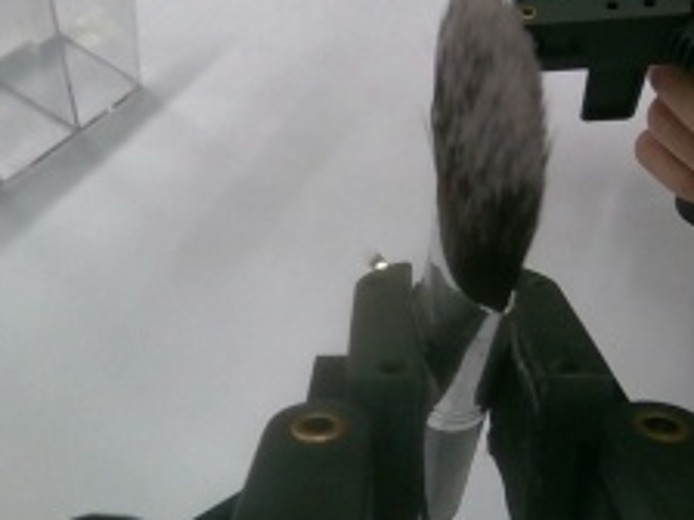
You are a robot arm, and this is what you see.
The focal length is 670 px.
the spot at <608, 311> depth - 29 centimetres
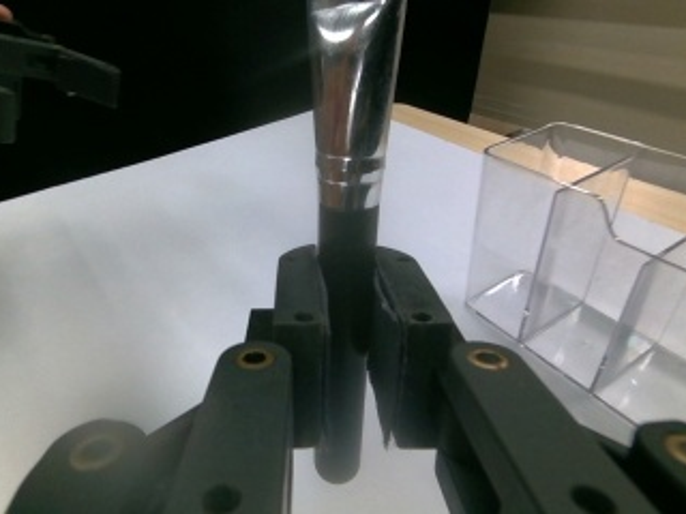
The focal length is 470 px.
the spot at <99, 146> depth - 74 centimetres
